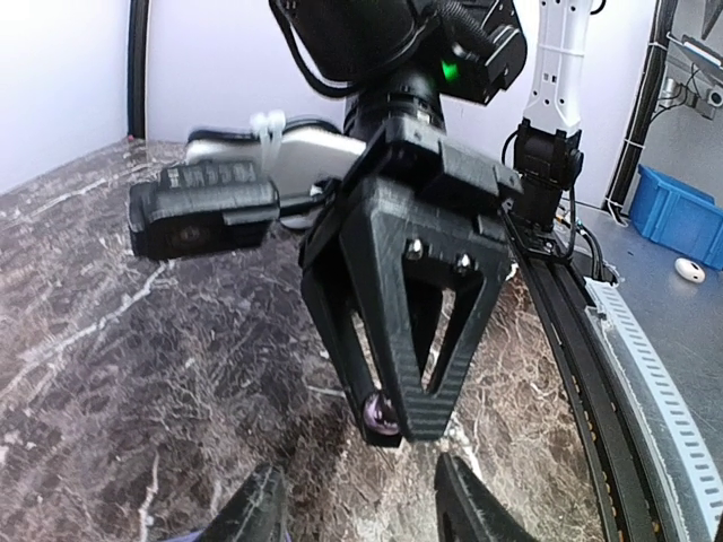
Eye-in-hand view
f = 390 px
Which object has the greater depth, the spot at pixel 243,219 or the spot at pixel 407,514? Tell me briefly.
The spot at pixel 407,514 sits farther back.
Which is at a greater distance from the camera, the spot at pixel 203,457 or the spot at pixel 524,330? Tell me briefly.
I'd go with the spot at pixel 524,330.
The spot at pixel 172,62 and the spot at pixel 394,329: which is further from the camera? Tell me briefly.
The spot at pixel 172,62 lies farther out.
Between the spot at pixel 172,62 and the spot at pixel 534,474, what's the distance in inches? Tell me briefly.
Somewhere around 34.5 inches.
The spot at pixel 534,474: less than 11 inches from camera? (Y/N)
Y
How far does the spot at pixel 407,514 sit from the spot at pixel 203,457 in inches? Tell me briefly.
The distance is about 4.1 inches.
